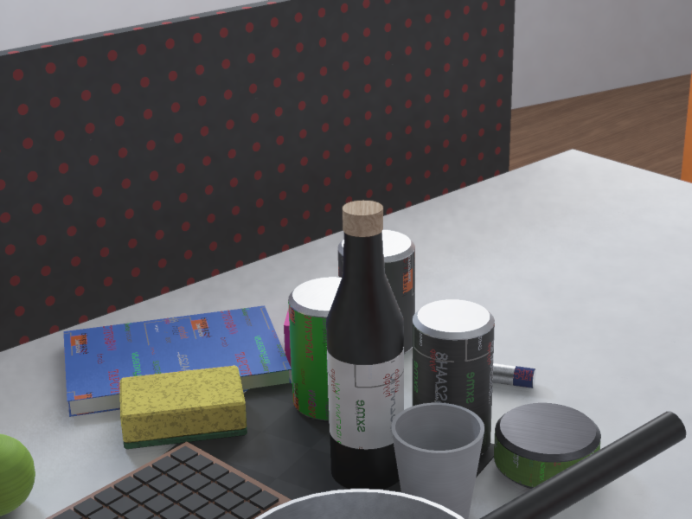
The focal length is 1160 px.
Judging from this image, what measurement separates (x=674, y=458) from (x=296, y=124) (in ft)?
2.351

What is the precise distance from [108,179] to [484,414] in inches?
23.13

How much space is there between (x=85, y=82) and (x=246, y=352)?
0.381 m

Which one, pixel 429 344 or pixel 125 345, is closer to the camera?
pixel 429 344

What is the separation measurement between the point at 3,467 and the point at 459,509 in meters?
0.346

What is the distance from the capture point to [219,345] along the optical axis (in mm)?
1118

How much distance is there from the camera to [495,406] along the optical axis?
1.037 m

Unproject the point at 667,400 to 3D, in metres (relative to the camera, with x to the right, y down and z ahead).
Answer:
(0.289, 0.126, 1.040)

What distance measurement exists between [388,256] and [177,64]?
42.2 cm

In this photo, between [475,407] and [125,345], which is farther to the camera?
[125,345]

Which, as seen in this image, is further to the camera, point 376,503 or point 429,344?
point 429,344

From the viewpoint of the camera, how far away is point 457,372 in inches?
35.98

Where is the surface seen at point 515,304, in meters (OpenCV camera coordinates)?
(0.179, 0.047, 1.223)

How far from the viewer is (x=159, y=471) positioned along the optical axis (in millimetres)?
928

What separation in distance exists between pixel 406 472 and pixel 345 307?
130 mm

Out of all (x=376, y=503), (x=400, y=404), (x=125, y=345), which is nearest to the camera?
(x=376, y=503)

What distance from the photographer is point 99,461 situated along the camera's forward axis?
0.971 meters

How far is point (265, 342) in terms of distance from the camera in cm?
112.3

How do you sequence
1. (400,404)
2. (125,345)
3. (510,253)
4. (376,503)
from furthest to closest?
(510,253)
(125,345)
(400,404)
(376,503)

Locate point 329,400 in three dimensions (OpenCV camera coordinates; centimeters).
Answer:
(-1.3, 11.1, 91.0)

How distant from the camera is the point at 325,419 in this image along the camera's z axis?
101.0 cm

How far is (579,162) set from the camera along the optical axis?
162.7 centimetres

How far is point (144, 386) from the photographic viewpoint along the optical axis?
1015 millimetres
